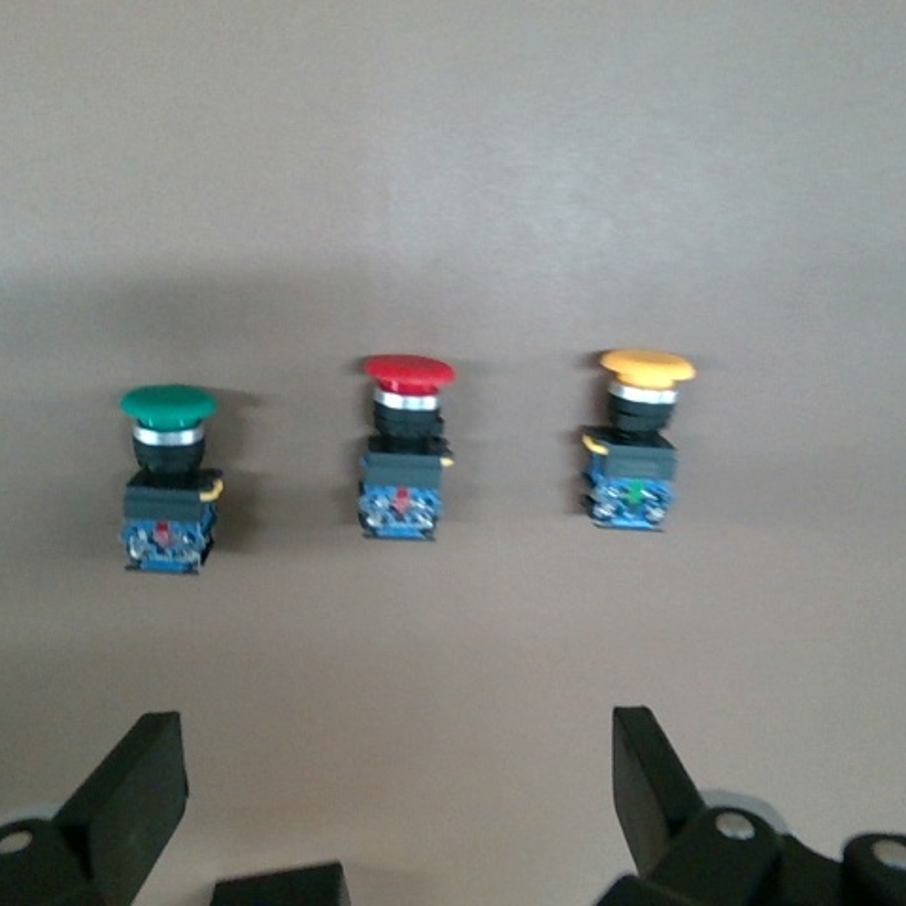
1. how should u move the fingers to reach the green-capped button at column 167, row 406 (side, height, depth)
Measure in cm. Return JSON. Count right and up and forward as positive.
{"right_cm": -10.3, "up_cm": 6.4, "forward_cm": 14.5}
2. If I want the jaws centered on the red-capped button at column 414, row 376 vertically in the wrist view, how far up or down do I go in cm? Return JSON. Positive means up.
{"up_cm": 7.6}
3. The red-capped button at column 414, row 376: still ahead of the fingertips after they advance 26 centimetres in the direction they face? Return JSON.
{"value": false}
